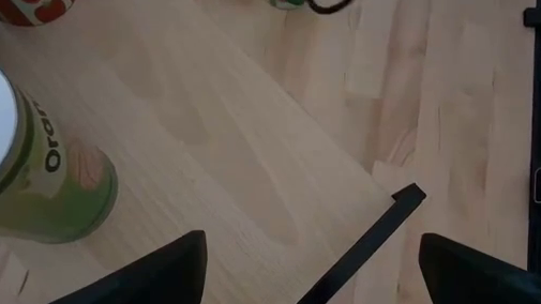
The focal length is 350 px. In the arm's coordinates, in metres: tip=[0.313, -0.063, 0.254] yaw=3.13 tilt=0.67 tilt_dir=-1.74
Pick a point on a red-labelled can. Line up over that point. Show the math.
Red-labelled can: at (26, 11)
Where the gripper would land: (283, 277)
Gap right in the image: about -0.171 m
Gap up in the image: about 0.164 m
Image right, in the arm's axes = (cos(yaw), sin(yaw)) = (cos(3.13), sin(3.13)) = (-1.000, 0.012)
Image up, in the arm's axes = (-sin(yaw), cos(yaw)) = (-0.012, -1.000)
Move = gap right * image right + gap up * image up = -0.171 * (-1.000, 0.012) + 0.164 * (-0.012, -1.000) = (0.169, -0.166) m
New position = tip + move = (0.313, -0.063) + (0.169, -0.166) = (0.482, -0.229) m
Length of the move = sqrt(0.169^2 + (-0.166)^2) = 0.237 m
Lined up to begin with (within 0.02 m)? 0.237 >= 0.02, so no
